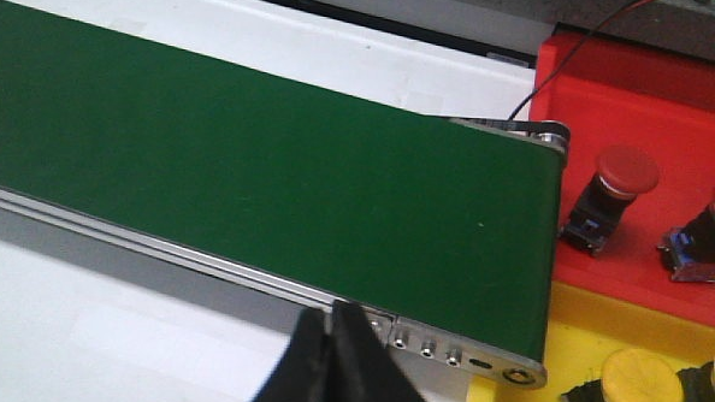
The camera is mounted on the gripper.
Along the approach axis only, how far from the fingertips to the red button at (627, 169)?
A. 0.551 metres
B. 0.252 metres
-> B
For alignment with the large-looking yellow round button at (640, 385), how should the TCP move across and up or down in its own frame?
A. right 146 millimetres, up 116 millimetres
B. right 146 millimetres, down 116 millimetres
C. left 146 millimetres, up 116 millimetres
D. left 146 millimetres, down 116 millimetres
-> B
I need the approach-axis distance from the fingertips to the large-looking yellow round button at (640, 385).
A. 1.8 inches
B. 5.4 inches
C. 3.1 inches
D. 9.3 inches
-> B
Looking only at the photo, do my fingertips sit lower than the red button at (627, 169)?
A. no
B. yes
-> B
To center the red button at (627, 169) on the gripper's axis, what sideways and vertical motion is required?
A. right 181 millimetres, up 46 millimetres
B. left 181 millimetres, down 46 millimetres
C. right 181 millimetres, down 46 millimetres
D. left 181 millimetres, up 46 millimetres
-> C
